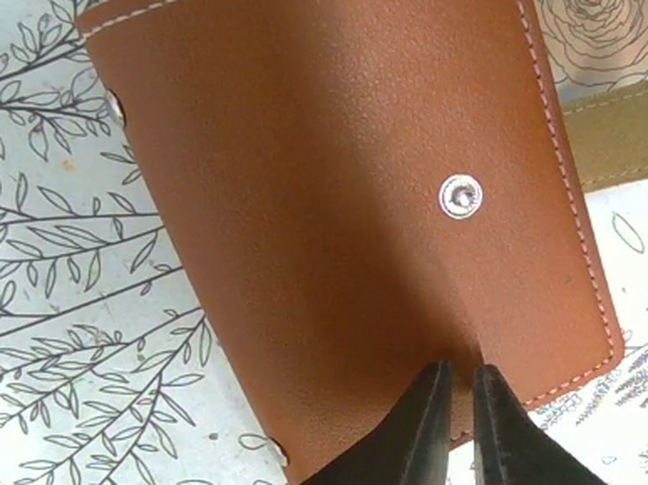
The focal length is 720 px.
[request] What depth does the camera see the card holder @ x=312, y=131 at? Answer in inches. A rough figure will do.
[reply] Around 5 in
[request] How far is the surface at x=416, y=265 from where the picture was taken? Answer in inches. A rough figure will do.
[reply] Around 6 in
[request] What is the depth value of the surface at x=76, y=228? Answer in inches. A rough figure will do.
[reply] Around 6 in
